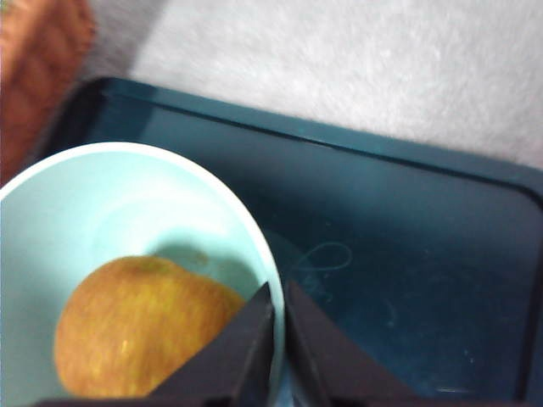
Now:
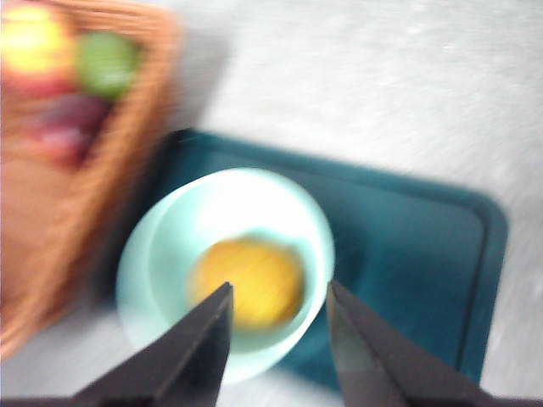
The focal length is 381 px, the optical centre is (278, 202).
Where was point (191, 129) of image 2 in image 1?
[116, 76]
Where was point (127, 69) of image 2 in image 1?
out of view
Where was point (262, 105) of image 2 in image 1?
[219, 42]
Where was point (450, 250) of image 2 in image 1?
[494, 256]
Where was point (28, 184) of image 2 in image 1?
out of view
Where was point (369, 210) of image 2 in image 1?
[373, 195]
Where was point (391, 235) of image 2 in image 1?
[406, 232]
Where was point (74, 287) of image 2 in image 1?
out of view
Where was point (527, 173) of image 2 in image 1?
out of view
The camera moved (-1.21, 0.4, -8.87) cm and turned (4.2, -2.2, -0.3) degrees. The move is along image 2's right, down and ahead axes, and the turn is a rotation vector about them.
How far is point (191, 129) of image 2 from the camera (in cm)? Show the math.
Same point in image 1: (116, 76)
Lens distortion: small
Without the rotation = (116, 76) rotated by (-4.2, 2.2, 0.3) degrees = (137, 107)
Parallax in x = 137 - 191 = -54 px
Pixels from centre = 137 - 278 = -141 px
Depth = (focal length · move right - pixels from centre · move ahead) / parallax = (381 · (-1.21) - (-141) · (-8.87)) / (-54) = (-461.01 - 1250.67) / (-54) = -1711.68 / (-54) = 31.7 cm
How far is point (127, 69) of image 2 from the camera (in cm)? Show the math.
Same point in image 1: out of view, so can't triangulate
Estimated depth ≈ 28.6 cm
